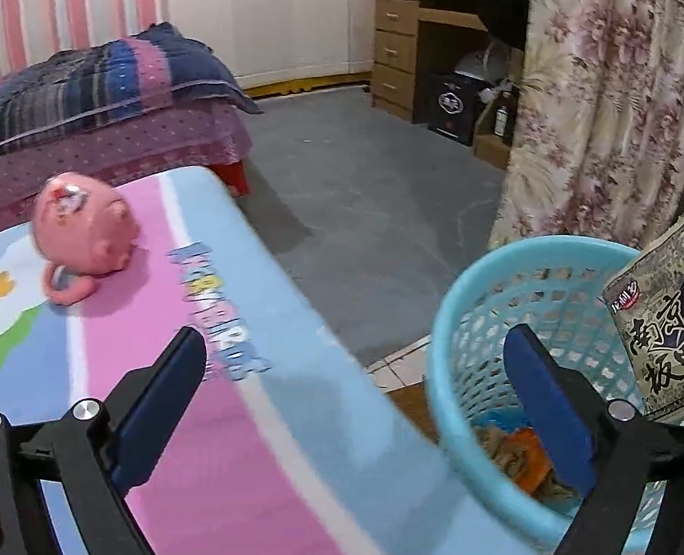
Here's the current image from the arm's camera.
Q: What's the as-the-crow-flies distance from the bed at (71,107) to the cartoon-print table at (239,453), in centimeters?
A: 98.8cm
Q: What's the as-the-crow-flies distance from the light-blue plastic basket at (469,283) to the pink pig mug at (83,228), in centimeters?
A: 27.5cm
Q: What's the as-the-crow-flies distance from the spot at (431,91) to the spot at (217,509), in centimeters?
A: 195.8cm
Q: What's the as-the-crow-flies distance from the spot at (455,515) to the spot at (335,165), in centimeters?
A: 148.4cm
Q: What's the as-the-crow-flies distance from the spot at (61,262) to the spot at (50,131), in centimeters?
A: 78.3cm
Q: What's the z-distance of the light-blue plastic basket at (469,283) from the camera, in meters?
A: 0.248m
